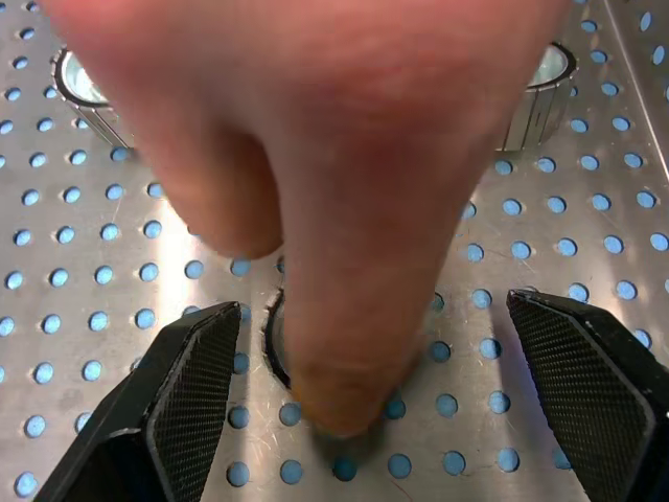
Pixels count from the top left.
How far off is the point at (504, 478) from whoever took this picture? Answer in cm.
10.0
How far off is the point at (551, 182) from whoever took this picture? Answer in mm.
126
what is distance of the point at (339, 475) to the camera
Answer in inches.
4.0
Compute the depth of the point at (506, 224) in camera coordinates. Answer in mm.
122
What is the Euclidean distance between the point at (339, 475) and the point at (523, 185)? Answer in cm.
9.8
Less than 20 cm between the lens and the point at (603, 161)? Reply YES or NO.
YES
